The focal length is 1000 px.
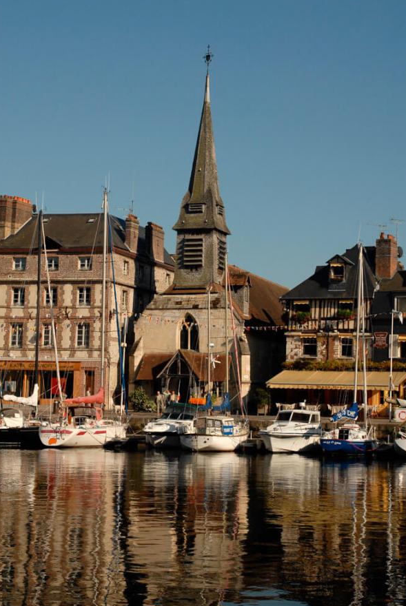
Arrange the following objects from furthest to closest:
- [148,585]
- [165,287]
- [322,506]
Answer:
[165,287]
[322,506]
[148,585]

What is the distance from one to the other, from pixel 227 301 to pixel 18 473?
22565mm

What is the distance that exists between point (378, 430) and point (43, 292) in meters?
25.7

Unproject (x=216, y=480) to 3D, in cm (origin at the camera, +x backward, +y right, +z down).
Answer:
(-3897, 54, 693)

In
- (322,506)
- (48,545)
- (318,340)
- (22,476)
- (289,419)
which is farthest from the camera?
(318,340)

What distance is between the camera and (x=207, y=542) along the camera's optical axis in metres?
25.0

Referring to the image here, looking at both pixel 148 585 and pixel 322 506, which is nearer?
pixel 148 585

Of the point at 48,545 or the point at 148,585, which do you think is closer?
the point at 148,585

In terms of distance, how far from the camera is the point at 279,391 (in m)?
63.6

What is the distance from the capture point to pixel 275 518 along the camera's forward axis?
95.6 ft

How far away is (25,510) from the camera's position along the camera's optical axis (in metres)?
29.6

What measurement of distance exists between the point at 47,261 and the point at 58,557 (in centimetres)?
4619

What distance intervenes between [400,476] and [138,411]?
24887 millimetres

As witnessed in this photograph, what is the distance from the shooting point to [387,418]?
190ft

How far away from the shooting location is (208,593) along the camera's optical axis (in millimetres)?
19551

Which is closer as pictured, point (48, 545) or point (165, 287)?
point (48, 545)

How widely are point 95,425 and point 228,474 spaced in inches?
520

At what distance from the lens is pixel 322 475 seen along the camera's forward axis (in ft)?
136

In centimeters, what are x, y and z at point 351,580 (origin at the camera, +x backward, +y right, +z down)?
(-2092, 311, 582)

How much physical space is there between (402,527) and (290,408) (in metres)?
27.6

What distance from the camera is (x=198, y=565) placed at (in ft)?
72.6

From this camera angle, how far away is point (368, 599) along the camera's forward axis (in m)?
19.4

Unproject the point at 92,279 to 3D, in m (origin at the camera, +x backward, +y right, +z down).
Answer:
(-65.81, -7.32, -1.52)
